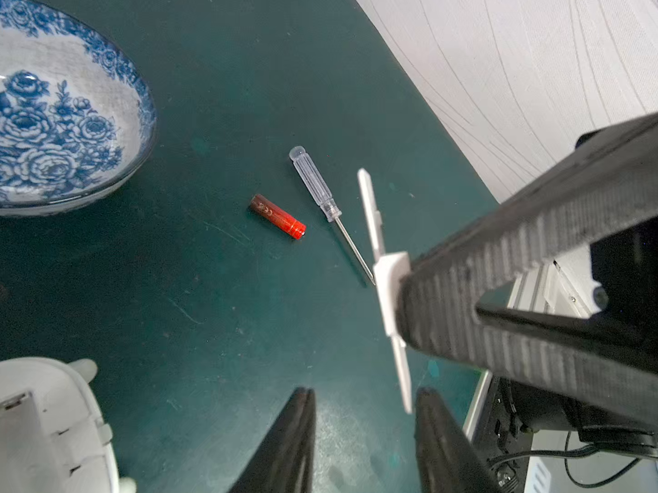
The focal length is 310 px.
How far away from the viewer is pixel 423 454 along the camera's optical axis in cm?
8.4

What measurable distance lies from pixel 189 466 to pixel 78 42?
233 mm

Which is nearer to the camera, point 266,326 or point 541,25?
point 266,326

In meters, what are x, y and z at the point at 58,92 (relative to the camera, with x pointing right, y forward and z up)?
(-0.159, 0.200, 0.086)

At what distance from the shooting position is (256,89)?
306 mm

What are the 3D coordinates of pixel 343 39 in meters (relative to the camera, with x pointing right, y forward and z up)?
(0.022, 0.417, 0.271)

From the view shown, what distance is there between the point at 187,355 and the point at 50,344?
63mm

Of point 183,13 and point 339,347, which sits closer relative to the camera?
point 339,347

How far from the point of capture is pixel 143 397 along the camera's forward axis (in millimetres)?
187

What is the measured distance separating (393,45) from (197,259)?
1.561 ft

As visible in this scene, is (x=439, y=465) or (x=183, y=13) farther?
(x=183, y=13)

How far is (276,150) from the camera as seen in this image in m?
0.292

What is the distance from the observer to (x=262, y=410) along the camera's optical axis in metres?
0.213

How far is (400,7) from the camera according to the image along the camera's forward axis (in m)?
0.469

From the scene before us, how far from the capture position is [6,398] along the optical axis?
0.139m

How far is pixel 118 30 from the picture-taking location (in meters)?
0.255

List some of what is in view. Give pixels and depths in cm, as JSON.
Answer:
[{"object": "blue floral bowl", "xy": [28, 109], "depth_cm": 19.4}, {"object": "screwdriver", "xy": [318, 190], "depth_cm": 29.1}, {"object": "battery", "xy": [278, 217], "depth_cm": 25.7}]

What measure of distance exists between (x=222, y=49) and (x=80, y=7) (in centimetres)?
10.1
